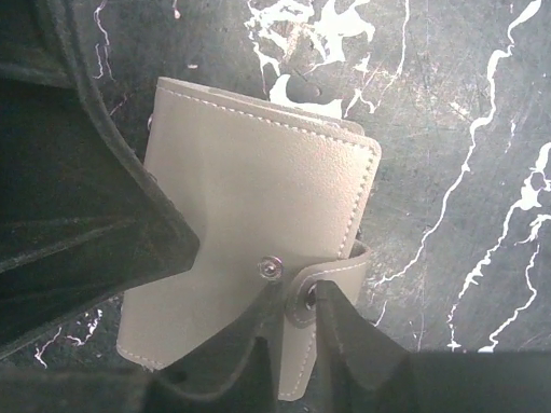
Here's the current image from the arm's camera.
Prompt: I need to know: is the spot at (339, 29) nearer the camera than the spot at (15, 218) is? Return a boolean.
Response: false

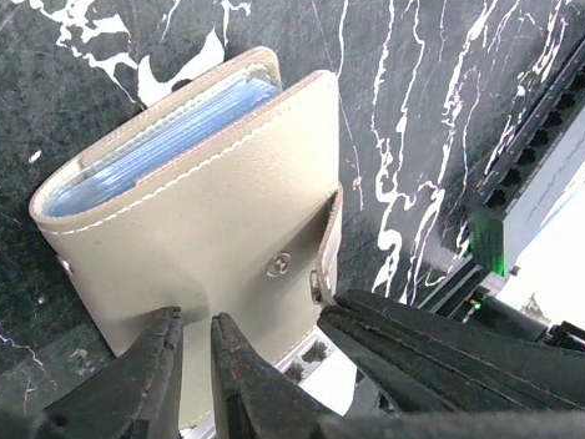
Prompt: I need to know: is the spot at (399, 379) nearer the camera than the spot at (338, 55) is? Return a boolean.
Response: true

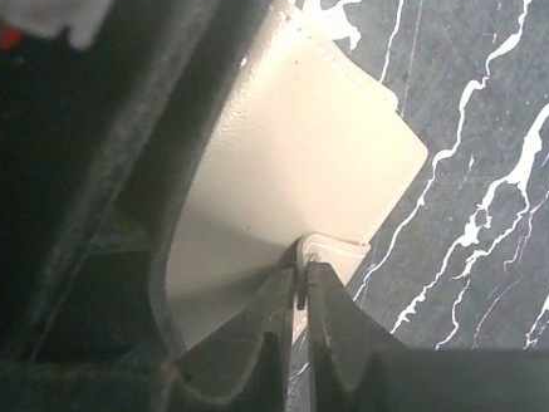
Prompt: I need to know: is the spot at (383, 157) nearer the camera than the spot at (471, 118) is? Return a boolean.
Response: true

